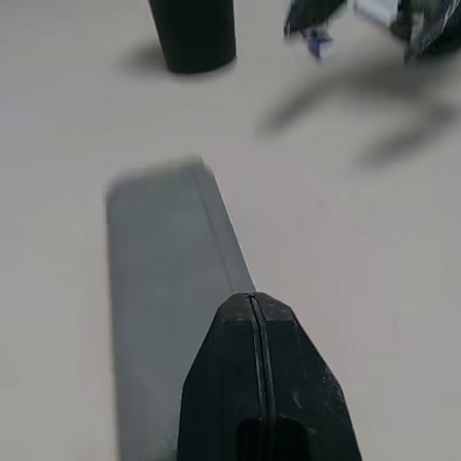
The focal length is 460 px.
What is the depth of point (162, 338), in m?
0.161
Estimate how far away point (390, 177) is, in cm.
24.6
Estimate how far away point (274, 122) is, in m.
0.307
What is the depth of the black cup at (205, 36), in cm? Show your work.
Actual span ~ 6.0 cm
Opposite edges: (159, 36), (234, 36)
Span in pixels = 234 - 159 = 75 px
Depth = focal length * actual span / span in pixels = 460 * 6.0 / 75 = 36.8 cm
